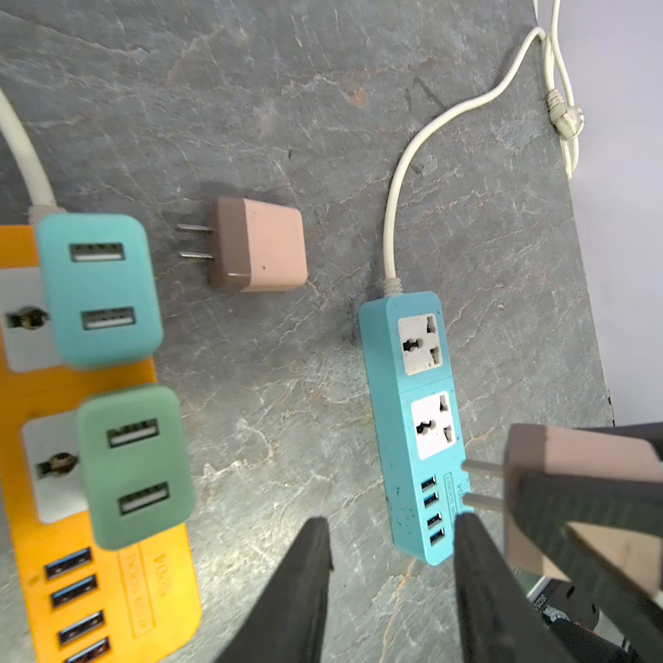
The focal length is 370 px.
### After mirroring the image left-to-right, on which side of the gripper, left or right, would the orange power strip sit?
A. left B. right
B

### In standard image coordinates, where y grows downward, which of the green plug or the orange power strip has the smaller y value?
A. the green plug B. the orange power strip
A

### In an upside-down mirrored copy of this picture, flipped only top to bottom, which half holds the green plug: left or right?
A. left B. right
A

